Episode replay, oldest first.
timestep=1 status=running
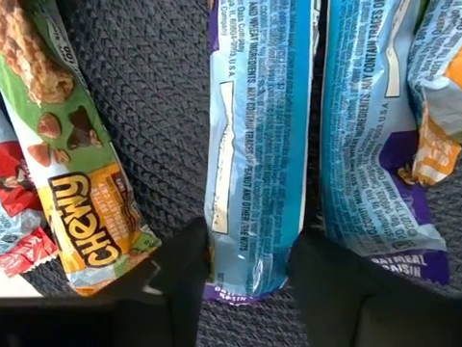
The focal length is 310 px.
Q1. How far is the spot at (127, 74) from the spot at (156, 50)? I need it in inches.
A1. 0.5 inches

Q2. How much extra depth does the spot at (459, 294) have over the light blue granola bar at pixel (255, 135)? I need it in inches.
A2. 0.9 inches.

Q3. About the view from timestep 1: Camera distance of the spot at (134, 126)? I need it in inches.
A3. Roughly 4.5 inches.

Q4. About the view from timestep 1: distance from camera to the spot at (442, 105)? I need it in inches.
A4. That's 3.1 inches.

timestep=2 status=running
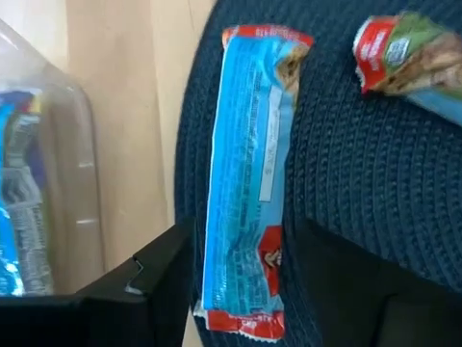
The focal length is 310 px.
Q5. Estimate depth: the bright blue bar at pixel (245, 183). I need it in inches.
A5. It's about 4.8 inches away.

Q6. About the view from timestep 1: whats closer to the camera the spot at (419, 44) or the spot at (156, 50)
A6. The spot at (419, 44) is nearer.

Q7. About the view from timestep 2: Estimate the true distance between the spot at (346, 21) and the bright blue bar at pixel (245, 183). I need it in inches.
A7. Just about 3.4 inches.

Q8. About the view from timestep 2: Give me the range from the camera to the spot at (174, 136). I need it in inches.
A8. The camera is 5.8 inches from the spot at (174, 136).

